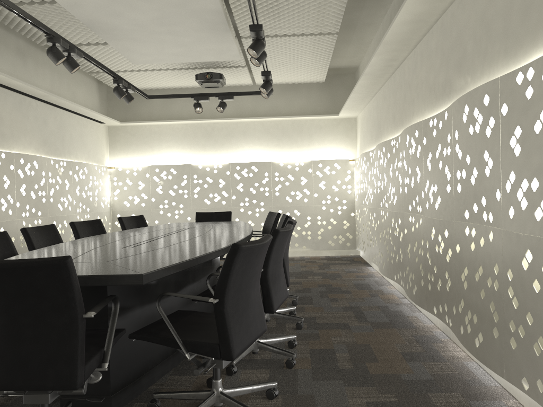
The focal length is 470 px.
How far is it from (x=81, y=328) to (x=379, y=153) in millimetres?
3684

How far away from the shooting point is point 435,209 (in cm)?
290

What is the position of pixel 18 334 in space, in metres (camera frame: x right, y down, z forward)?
(-0.83, 0.43, 1.55)

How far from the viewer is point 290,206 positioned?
22.3ft

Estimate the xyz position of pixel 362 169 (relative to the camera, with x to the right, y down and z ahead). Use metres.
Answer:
(1.15, -0.42, 5.89)

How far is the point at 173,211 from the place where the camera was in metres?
6.92

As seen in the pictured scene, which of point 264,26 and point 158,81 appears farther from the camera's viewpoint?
point 158,81

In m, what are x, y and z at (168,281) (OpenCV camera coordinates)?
(-0.56, 0.42, 2.53)

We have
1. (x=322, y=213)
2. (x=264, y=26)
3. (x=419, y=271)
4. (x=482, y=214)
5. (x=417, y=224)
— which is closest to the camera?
(x=482, y=214)

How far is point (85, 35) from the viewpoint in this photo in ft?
14.6

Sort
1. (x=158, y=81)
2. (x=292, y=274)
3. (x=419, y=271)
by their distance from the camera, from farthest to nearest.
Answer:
(x=158, y=81) → (x=292, y=274) → (x=419, y=271)

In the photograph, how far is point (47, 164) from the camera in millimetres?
5166

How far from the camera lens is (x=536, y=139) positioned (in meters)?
1.72

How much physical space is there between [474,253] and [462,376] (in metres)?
0.62

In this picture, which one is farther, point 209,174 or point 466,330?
point 209,174

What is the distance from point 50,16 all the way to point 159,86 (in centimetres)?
262

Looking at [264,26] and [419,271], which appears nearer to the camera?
[419,271]

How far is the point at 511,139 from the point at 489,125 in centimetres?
21

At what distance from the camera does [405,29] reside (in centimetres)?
317

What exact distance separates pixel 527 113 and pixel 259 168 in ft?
16.9

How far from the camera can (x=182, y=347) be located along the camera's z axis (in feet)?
5.89

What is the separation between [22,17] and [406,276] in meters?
3.25

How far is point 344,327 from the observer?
3244 millimetres
